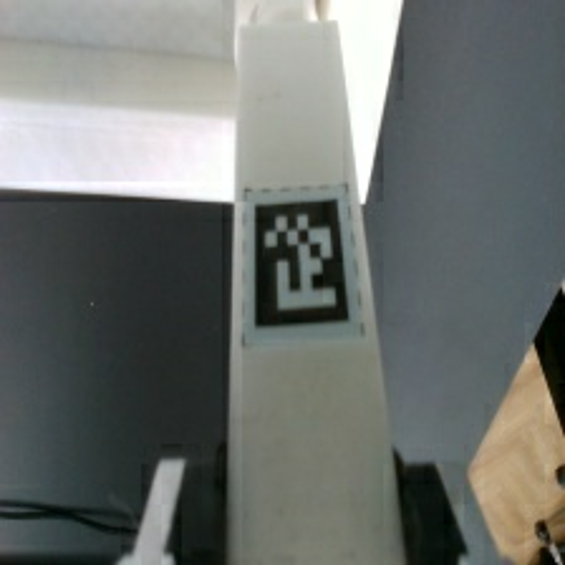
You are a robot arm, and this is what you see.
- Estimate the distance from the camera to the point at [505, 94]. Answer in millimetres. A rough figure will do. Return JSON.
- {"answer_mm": 204}
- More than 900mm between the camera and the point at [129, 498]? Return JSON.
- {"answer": false}
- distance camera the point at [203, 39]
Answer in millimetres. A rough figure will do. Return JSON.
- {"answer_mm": 180}
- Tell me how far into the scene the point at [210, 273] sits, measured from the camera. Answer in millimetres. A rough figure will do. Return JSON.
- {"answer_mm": 248}
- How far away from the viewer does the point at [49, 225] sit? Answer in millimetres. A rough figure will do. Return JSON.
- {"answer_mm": 226}
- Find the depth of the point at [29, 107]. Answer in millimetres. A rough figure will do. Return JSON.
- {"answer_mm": 161}
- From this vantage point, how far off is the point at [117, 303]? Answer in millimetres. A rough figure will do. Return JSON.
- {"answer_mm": 256}
